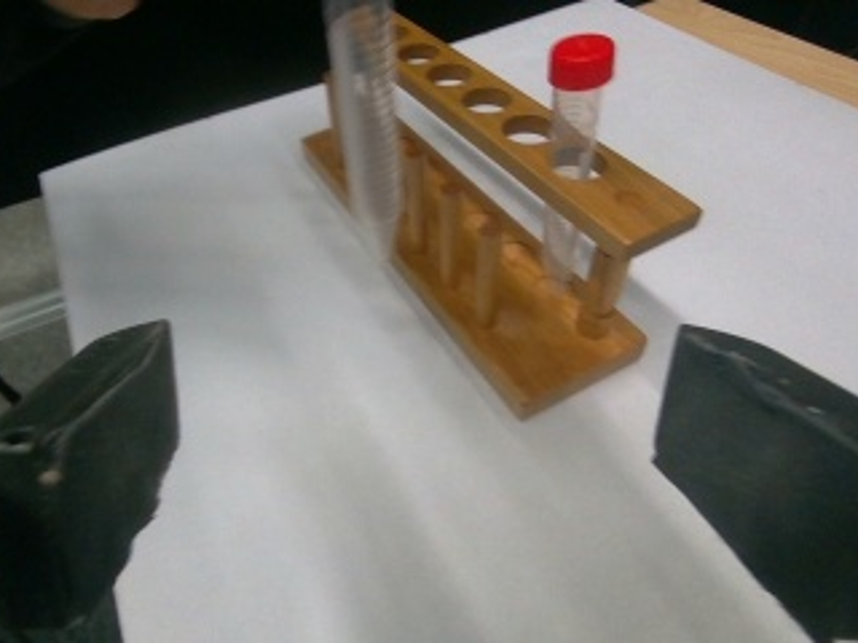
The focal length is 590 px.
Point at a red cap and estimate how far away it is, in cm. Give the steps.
Position in the image: (583, 57)
Opposite edges: (550, 61), (612, 61)
Span in the image = 612 - 550 = 62 px
Physical span ~ 1.9 cm
Distance from the camera = focal length * physical span / span in the image = 590 * 1.9 / 62 = 18.1 cm
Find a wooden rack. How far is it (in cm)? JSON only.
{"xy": [545, 338], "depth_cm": 26.0}
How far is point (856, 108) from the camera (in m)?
0.375
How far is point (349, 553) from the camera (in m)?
0.221
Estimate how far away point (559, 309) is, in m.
0.270
